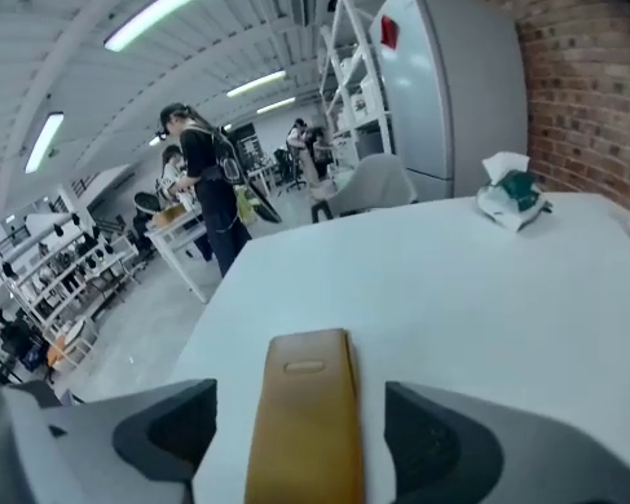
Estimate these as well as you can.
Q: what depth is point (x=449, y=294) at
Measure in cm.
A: 19.9
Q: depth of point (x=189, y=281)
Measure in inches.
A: 60.8
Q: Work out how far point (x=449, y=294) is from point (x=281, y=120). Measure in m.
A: 6.456
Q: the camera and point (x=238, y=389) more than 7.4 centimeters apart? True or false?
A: True.
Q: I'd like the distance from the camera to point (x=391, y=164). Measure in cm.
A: 92.6
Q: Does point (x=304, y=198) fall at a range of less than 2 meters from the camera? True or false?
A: False.
